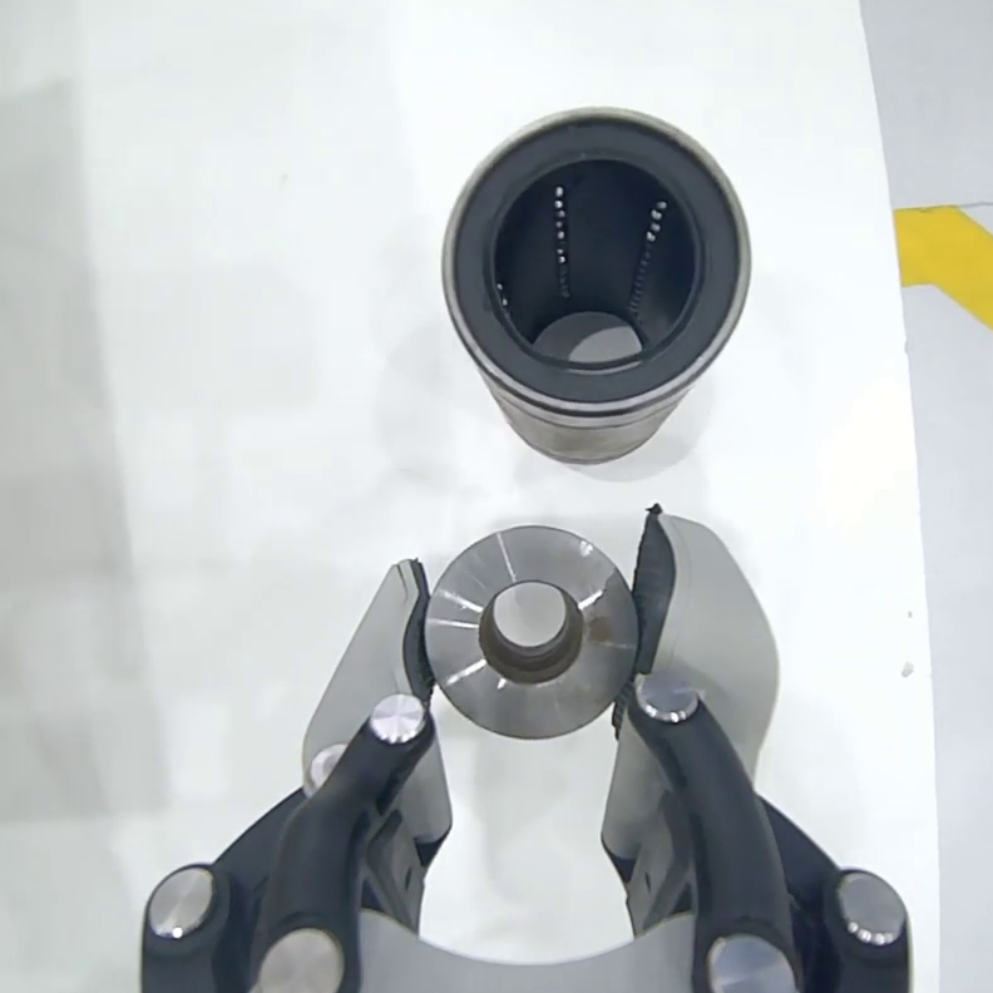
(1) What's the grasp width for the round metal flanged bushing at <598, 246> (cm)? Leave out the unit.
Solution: 5
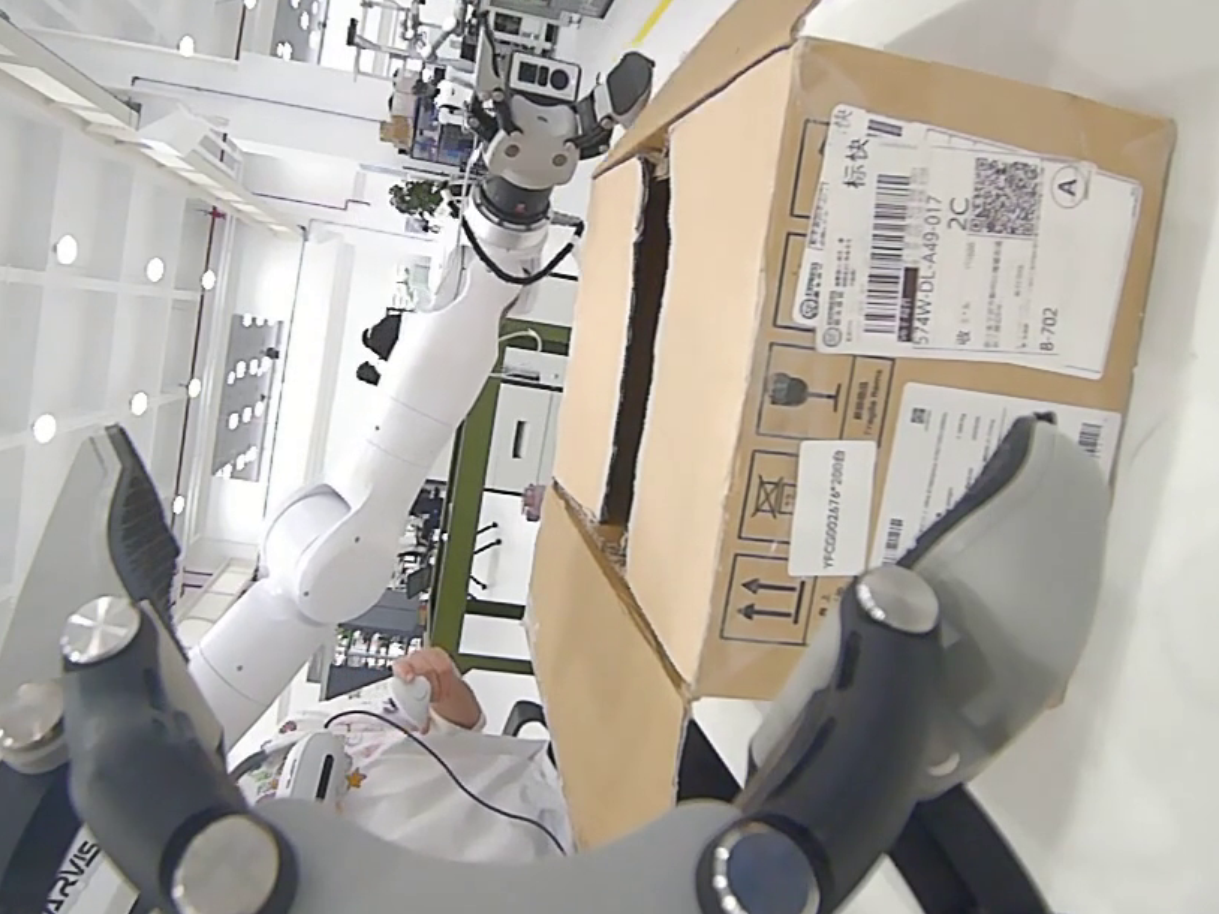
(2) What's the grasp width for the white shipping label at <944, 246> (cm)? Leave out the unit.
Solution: 8
